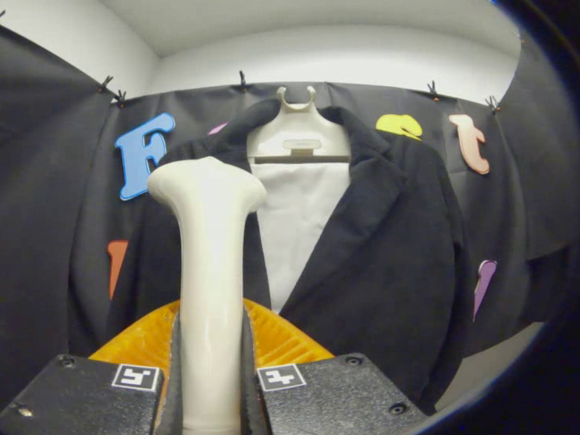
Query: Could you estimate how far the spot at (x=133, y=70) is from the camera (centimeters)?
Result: 117.3 centimeters or so.
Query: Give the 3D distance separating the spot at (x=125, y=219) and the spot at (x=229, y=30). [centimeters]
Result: About 169.8 centimeters.
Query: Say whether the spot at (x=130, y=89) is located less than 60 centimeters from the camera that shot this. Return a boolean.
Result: False
